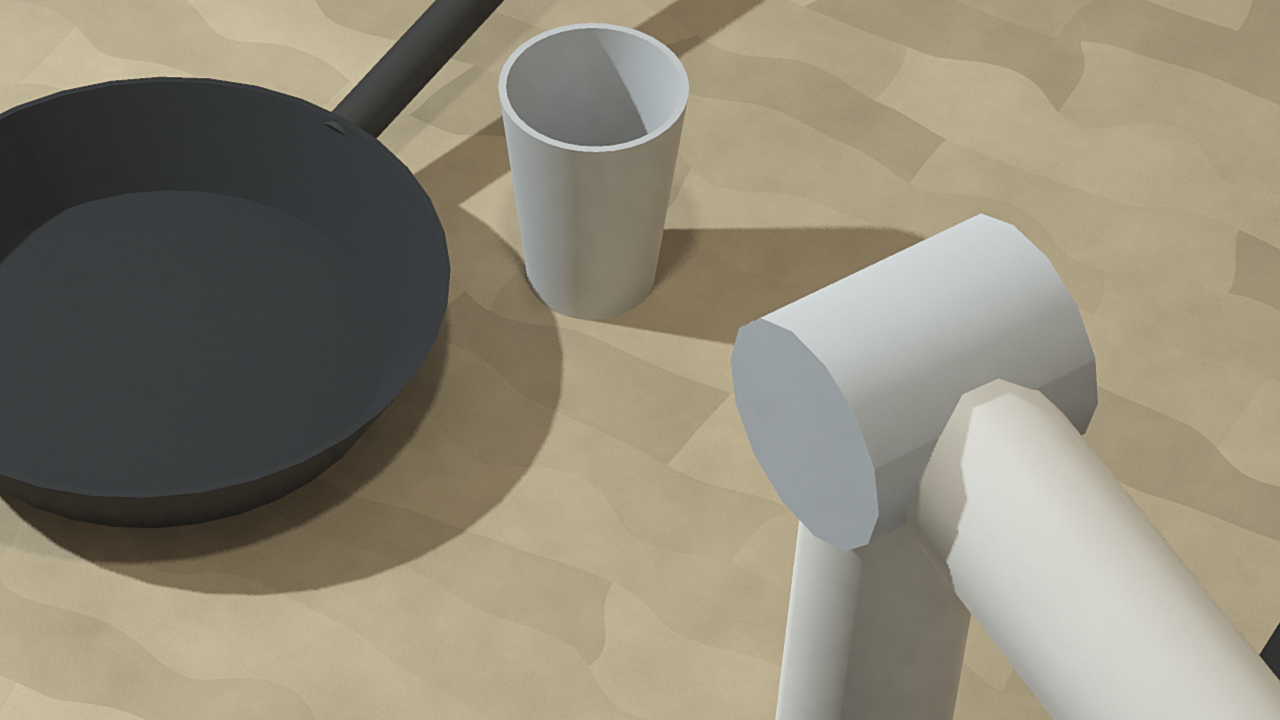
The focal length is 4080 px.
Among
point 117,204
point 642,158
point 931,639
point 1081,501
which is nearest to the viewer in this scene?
point 1081,501

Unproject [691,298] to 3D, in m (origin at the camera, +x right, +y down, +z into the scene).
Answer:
(0.022, -0.026, 1.710)

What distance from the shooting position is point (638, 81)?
1.676 meters

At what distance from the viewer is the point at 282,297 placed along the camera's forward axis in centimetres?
170.0

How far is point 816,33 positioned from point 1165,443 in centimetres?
28.1

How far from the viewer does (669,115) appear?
166.6cm

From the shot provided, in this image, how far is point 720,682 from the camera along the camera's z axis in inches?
61.68

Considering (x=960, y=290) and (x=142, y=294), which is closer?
(x=960, y=290)

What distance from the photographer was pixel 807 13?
72.28 inches

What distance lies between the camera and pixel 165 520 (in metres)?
1.605

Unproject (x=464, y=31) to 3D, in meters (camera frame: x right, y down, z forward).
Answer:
(-0.075, -0.141, 1.748)

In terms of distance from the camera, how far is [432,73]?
68.54 inches

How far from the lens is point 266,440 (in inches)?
64.71

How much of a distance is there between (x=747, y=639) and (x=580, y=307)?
184 millimetres

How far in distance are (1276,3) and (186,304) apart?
519mm

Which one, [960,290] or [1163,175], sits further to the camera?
[1163,175]

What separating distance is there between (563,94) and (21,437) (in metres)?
0.262
